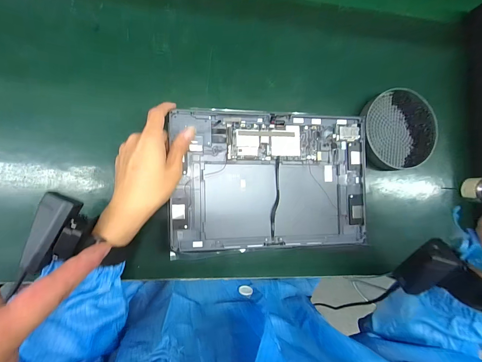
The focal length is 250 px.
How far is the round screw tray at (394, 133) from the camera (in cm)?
36.2
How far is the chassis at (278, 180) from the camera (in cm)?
31.8
